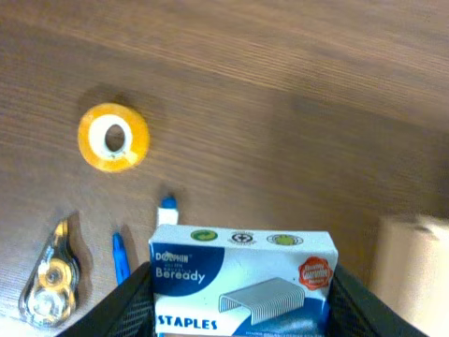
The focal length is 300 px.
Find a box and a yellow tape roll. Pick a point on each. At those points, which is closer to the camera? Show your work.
Box: at (241, 280), depth ≈ 8.2 cm
Yellow tape roll: at (108, 115), depth ≈ 24.4 cm
Comparison: 8.2 < 24.4
Closer: box
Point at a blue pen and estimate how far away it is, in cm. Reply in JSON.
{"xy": [119, 253], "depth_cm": 26.7}
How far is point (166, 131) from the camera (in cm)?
26.5
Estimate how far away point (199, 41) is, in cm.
25.8
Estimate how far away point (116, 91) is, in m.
0.262
